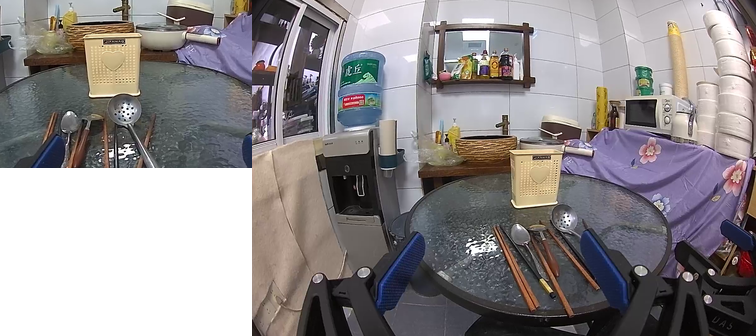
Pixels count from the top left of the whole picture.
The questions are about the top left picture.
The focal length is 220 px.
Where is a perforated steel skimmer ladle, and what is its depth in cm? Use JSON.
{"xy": [124, 110], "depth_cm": 43.6}
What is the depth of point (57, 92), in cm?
59.6
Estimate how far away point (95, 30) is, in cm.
106.0
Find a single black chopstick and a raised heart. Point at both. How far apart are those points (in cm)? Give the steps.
Single black chopstick: pixel (116, 160), depth ≈ 31.5 cm
Raised heart: pixel (112, 65), depth ≈ 54.8 cm
Difference in the image plane ≈ 15.7 cm
Depth difference = 54.8 - 31.5 = 23.3 cm
Distance = √(difference in the image plane² + depth difference²) = √(15.7² + 23.3²) = 28.1 cm
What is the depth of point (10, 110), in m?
0.46
